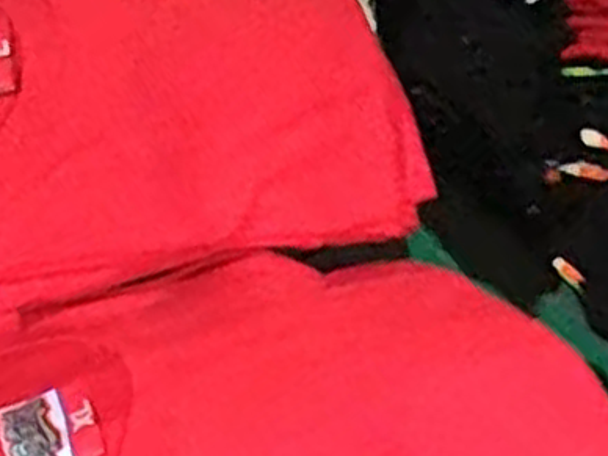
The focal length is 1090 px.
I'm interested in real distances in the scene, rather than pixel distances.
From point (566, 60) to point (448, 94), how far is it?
5.28 inches

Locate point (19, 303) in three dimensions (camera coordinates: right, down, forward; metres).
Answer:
(-0.134, 0.035, 0.500)

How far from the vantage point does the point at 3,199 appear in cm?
47.6

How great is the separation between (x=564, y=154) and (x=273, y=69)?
1.131ft

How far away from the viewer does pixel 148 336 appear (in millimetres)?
475

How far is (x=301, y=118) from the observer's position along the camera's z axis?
0.571 m

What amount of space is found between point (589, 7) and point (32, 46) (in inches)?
16.65

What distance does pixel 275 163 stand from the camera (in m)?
0.554

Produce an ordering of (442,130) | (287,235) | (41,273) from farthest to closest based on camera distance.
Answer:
(442,130), (287,235), (41,273)

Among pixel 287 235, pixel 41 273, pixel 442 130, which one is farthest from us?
pixel 442 130

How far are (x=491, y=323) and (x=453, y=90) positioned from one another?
1.378 feet

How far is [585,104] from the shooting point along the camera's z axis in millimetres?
807

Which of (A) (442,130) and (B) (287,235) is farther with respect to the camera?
(A) (442,130)

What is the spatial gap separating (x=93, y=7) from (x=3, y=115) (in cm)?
8.1

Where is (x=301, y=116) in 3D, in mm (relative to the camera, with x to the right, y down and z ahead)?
(-2, -58, 572)

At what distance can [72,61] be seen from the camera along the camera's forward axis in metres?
0.510

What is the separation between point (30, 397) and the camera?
45.9 centimetres

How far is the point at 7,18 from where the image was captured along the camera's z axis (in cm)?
52.7

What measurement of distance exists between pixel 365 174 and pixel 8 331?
204mm

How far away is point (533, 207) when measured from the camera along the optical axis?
0.896 m

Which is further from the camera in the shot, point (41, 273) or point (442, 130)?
point (442, 130)

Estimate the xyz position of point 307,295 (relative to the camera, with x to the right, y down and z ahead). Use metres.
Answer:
(0.001, 0.033, 0.528)
